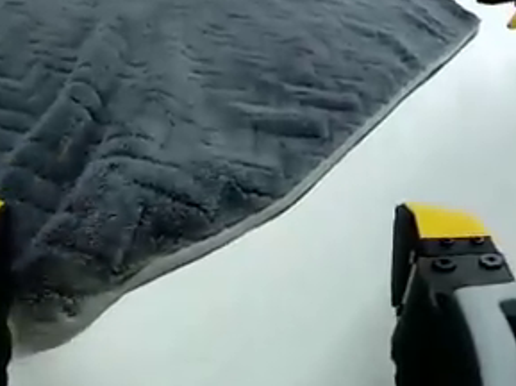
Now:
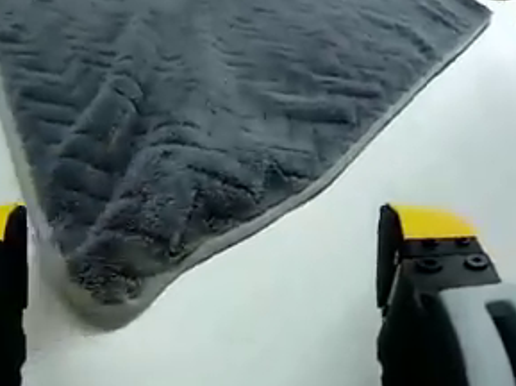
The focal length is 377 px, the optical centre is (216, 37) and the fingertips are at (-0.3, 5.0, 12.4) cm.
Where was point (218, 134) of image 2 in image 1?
[173, 147]
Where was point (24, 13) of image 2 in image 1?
out of view
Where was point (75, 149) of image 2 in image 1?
[25, 157]
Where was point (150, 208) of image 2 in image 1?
[90, 224]
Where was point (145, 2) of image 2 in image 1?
[115, 7]
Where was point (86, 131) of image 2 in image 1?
[39, 139]
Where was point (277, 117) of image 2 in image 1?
[242, 129]
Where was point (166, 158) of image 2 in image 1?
[113, 171]
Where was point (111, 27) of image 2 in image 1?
[78, 32]
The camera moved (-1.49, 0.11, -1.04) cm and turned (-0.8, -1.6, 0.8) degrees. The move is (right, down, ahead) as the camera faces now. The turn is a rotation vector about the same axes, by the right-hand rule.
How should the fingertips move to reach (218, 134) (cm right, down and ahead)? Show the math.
Same point in image 1: (173, 147)
Lens distortion: small
With the camera's turn undone = (173, 147) rotated by (0.8, 1.6, -0.8) degrees = (185, 142)
Shift in x = 185 − 218 = -33 px
Pixels from centre = 185 − 216 = -31 px
Depth = (focal length × move right − pixels from centre × move ahead) ÷ shift = (377 × (-1.49) − (-31) × (-1.04)) ÷ (-33) = (-561.73 − 32.24) ÷ (-33) = -593.97 ÷ (-33) = 18.0 cm
Right of the camera = (x − centre x) × depth ÷ focal length = (218 − 216) × 18.0 ÷ 377 = 0.1 cm
Down from the camera = (y − centre y) × depth ÷ focal length = (134 − 37) × 18.0 ÷ 377 = 4.6 cm
Offset = (right, down, depth) − fingertips = (0.1, 4.6, 18.0) − (-0.3, 5.0, 12.4) = (0.4, -0.4, 5.6) cm
Would closing now pinch that exact spot? no
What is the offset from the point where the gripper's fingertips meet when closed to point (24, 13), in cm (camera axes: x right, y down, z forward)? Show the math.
Same point in image 1: out of view, so can't triangulate
Depth ≈ 27.1 cm
Right of the camera ≈ -15.2 cm
Down from the camera ≈ -1.9 cm
Offset = (right, down, depth) − fingertips = (-15.2, -1.9, 27.1) − (-0.3, 5.0, 12.4) = (-14.9, -6.9, 14.7) cm
Would closing now pinch that exact spot? no
